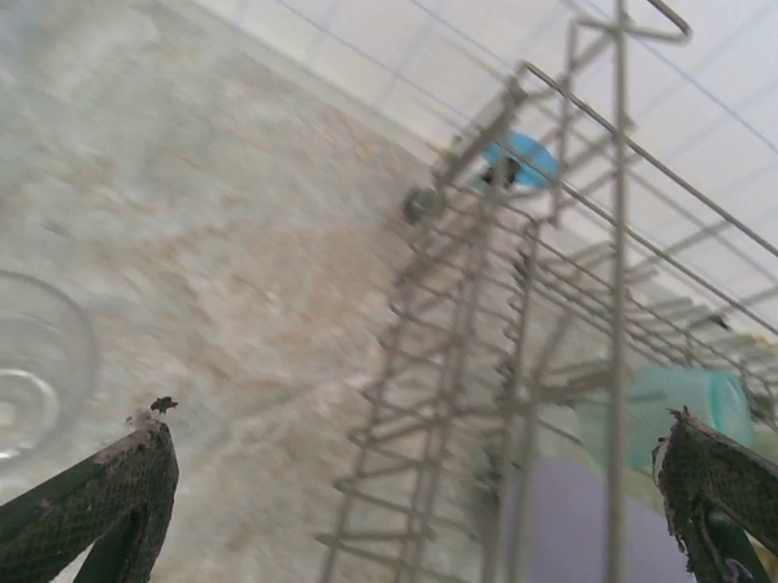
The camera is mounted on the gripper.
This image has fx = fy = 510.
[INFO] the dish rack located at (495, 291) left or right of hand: right
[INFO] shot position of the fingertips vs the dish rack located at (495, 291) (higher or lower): lower
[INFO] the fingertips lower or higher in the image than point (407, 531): higher
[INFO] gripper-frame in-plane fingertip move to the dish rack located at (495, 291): 7.4 cm right / 16.4 cm down
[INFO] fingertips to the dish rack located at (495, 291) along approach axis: 35.1 cm
